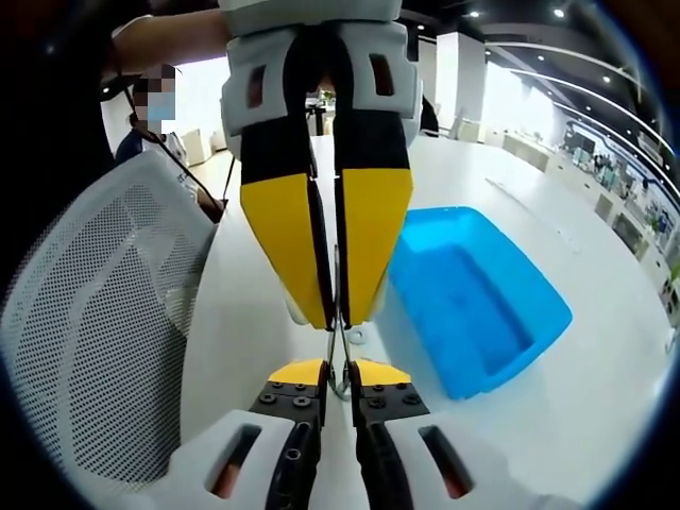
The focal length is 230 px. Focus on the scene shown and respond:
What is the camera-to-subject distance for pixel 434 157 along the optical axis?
53.5cm

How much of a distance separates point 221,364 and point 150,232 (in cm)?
17.0

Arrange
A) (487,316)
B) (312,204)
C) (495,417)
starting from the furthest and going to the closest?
(487,316) → (495,417) → (312,204)

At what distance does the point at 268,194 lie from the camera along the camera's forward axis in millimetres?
58

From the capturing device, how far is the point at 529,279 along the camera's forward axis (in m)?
0.151

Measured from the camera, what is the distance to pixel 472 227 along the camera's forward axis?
221 millimetres

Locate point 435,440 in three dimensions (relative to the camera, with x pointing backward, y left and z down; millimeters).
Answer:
(-47, -28, 54)

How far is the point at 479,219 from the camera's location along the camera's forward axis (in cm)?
21.0

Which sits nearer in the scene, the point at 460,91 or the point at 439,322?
the point at 439,322

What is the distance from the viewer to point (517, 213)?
1.073 feet

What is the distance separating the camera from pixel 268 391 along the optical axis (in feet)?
0.236

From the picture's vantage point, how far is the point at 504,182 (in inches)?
17.51

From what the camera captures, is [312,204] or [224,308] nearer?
[312,204]

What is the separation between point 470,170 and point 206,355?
63.2cm

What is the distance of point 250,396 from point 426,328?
13.8 centimetres

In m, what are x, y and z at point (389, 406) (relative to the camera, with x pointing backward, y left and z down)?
(-0.065, -0.016, 0.051)

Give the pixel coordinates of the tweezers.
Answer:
(336, 347)
